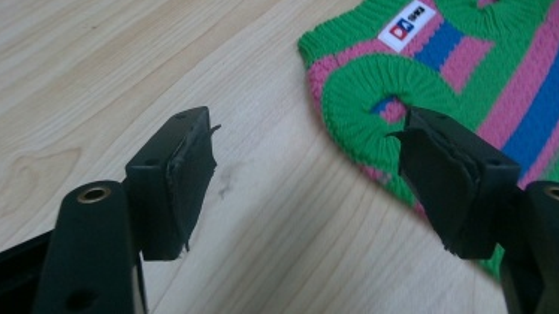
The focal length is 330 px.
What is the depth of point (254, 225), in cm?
13.4
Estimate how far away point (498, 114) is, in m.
0.156
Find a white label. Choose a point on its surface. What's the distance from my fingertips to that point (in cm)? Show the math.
Where the fingertips would meet: at (313, 140), depth ≈ 11.2 cm
White label: at (408, 23), depth ≈ 17.6 cm
Forward = object depth - fingertip depth = 17.6 - 11.2 = 6.4 cm
Right of the fingertips ≈ 5.8 cm
Down from the fingertips ≈ -6.3 cm
Distance = √(forward² + right² + down²) = √(6.4² + 5.8² + (-6.3)²) = 10.7 cm
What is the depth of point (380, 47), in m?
0.171
